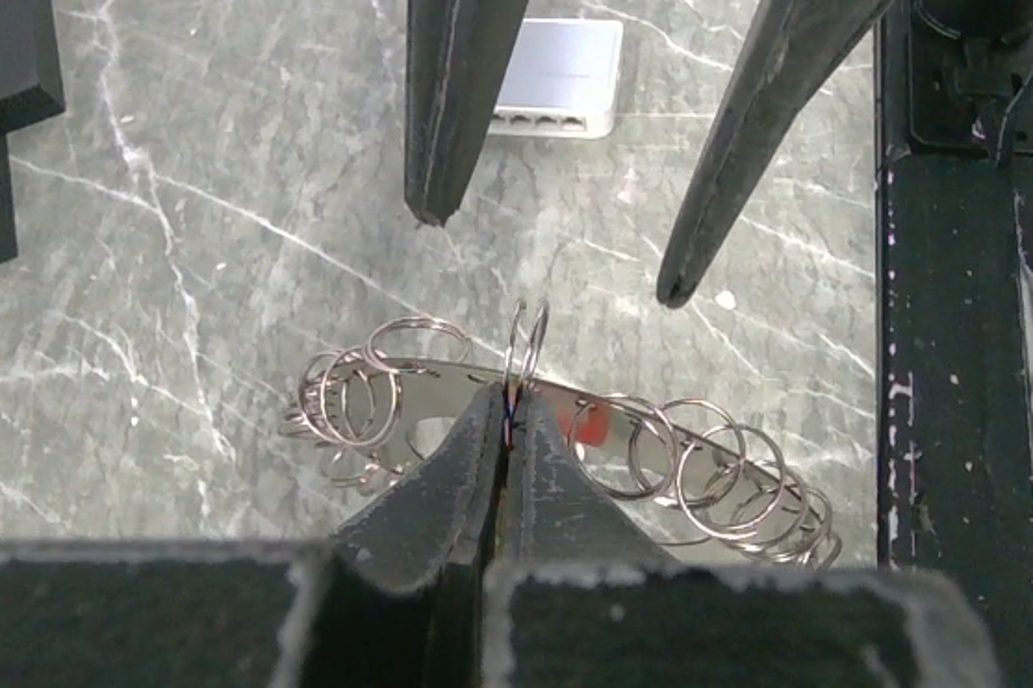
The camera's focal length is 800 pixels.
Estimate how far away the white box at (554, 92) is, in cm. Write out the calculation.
Physical span ≈ 7.1 cm
Edges: (552, 137), (560, 18)
Apparent span = √((560 - 552)² + (137 - 18)²) = 119 px
Distance from the camera = focal length · physical span / apparent span = 800 · 7.1 / 119 = 47.7 cm
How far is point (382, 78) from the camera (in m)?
0.493
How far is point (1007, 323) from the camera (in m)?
0.377
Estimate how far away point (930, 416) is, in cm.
36.3
